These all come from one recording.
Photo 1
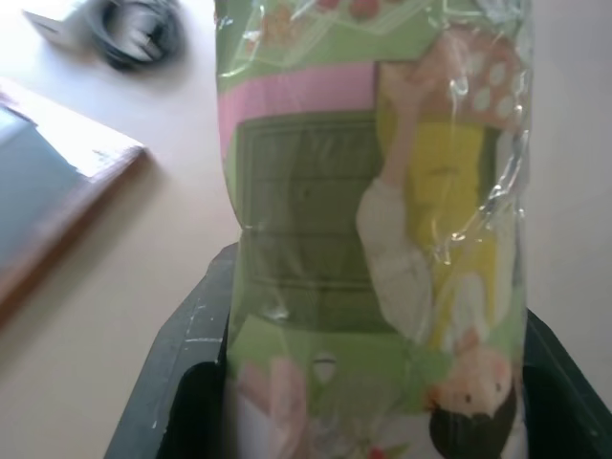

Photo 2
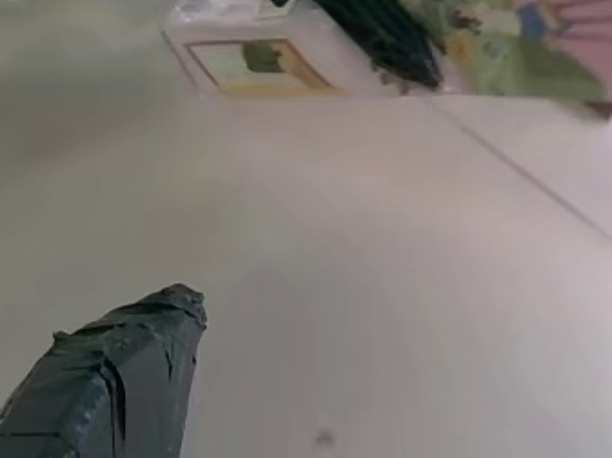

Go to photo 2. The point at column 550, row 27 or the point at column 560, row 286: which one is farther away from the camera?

the point at column 560, row 286

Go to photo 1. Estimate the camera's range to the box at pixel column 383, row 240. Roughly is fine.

0.06 meters

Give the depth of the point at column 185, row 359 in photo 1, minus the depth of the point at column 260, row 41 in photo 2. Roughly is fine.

-0.28 meters

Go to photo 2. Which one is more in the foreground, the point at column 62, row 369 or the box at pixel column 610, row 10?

the point at column 62, row 369

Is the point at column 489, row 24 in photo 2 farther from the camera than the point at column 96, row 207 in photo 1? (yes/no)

yes

